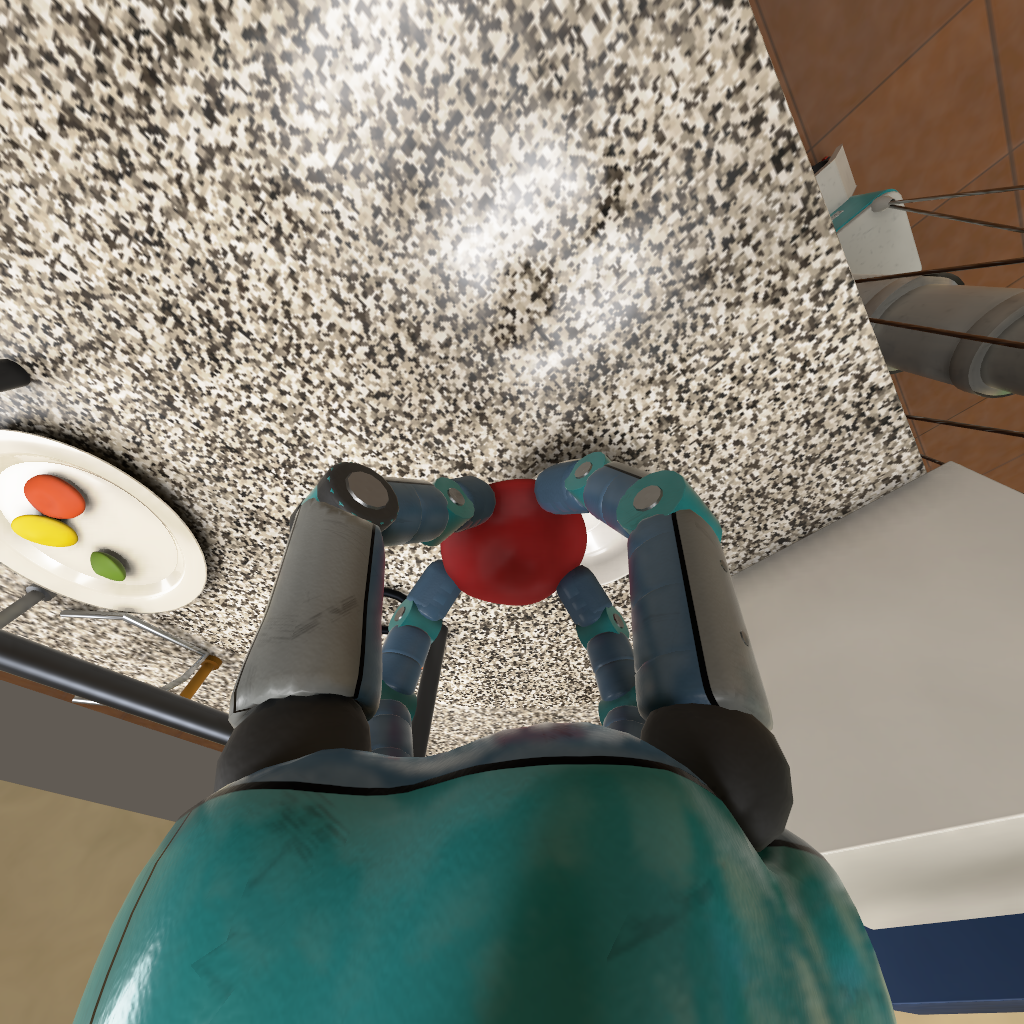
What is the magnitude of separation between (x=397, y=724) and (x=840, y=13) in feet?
5.104

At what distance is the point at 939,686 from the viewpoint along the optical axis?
0.290 m

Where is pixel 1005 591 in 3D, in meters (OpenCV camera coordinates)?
(0.398, 0.064, 0.296)

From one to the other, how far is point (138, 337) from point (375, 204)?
240mm

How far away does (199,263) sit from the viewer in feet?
0.940

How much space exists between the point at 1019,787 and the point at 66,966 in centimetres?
584.6

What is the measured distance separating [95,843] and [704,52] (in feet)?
19.691

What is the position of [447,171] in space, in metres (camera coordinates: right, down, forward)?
(-0.045, -0.237, 0.256)

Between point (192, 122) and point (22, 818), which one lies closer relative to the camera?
point (192, 122)

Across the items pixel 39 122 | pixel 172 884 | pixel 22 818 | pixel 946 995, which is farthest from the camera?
pixel 22 818

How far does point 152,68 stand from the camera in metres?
0.230

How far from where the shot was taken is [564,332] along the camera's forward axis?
313mm

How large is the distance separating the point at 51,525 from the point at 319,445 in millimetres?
333

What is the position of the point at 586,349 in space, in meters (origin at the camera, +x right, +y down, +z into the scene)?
(0.065, -0.142, 0.320)

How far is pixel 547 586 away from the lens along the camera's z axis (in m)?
0.134

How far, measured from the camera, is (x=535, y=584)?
13.2cm

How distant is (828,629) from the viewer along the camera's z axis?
364 millimetres

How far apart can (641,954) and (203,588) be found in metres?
0.599

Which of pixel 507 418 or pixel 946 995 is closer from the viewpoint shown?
pixel 507 418

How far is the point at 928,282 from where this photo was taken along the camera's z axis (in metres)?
0.651

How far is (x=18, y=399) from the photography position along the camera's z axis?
1.141ft

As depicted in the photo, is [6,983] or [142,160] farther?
[6,983]

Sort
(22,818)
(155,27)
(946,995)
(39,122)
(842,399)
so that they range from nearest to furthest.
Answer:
(155,27)
(39,122)
(842,399)
(946,995)
(22,818)
